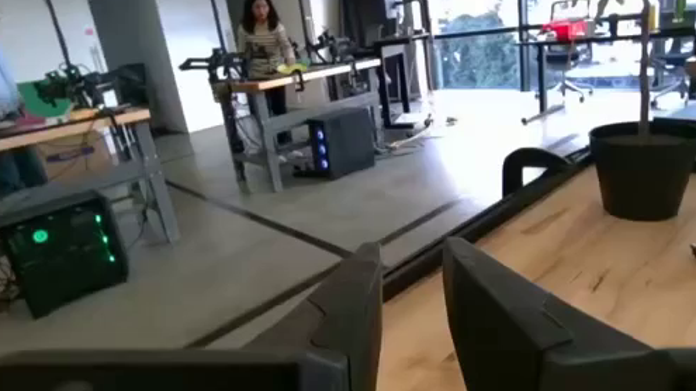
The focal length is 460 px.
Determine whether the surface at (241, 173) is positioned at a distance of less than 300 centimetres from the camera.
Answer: No.
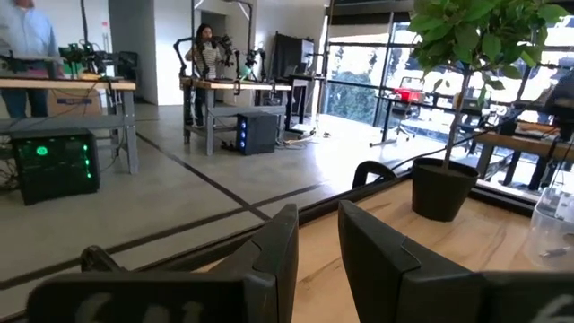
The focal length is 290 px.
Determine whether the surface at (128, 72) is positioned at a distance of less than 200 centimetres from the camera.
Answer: No.
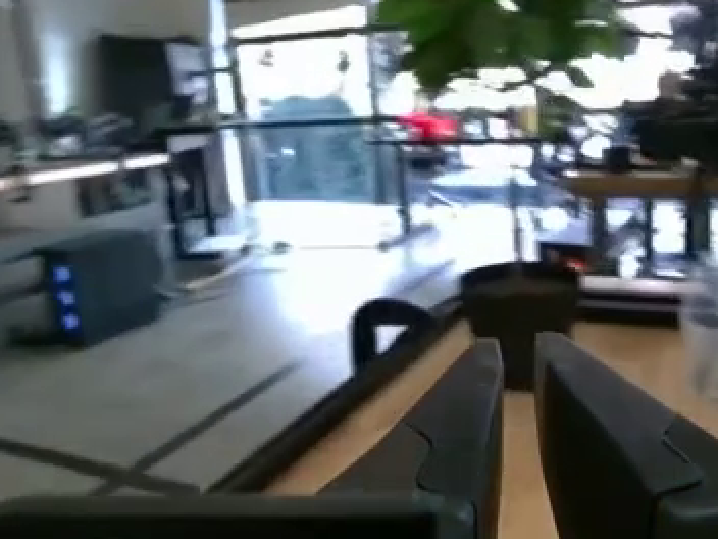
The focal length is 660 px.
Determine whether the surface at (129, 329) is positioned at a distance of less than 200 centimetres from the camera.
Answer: No.
